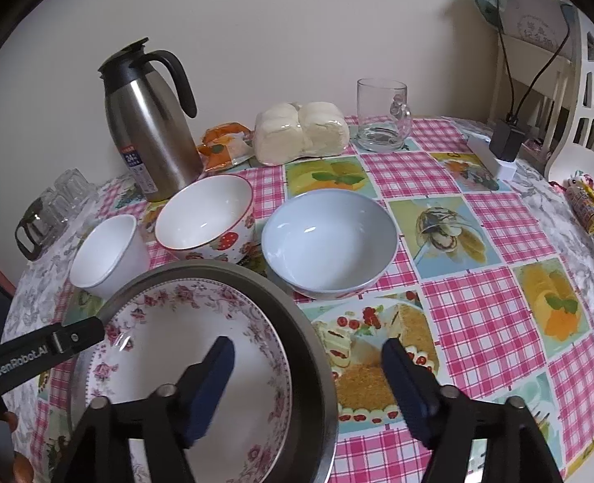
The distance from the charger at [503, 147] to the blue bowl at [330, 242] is 35 cm.
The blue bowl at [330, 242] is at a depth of 25 cm.
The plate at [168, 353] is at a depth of 18 cm.
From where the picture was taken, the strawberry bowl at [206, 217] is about 30 cm away.
